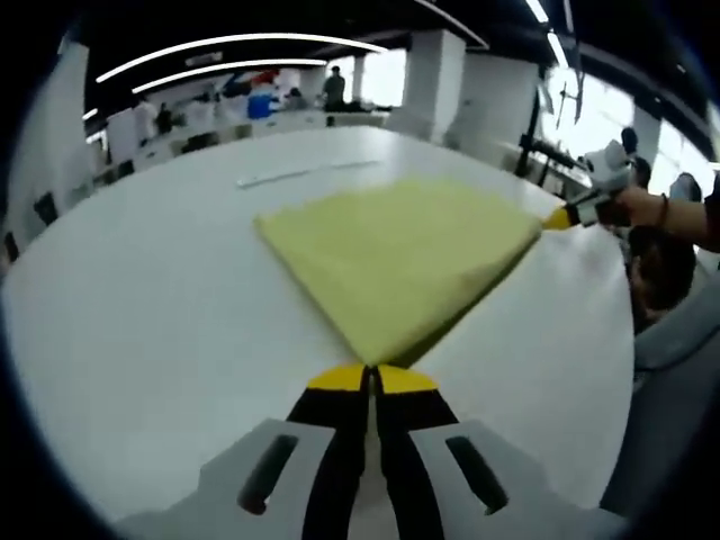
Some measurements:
1. what depth is the folded pale yellow garment at column 399, row 253 at
Report lengths in inches.
about 8.4 inches
2. What's the depth of the spot at column 448, row 82 in this frame, in inches?
about 125.0 inches
3. What depth would a depth sensor at the camera report for the spot at column 182, row 257, in inches?
about 7.7 inches
4. Can you measure the spot at column 280, row 143 to the folded pale yellow garment at column 399, row 253, in inches?
about 25.4 inches
